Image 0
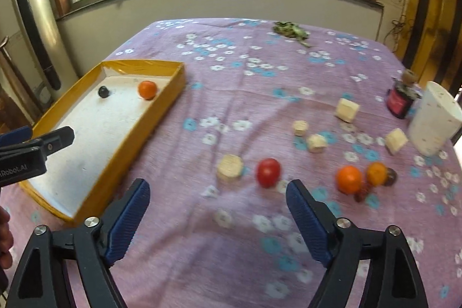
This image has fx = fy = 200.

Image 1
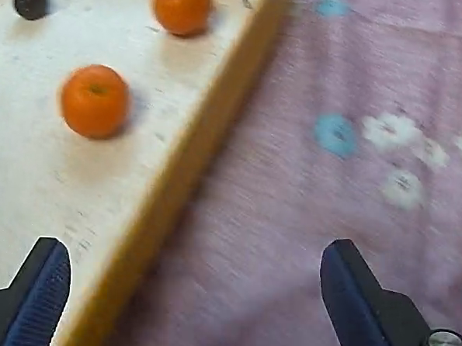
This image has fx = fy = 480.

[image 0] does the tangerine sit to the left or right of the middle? Right.
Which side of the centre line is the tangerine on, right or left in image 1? Left.
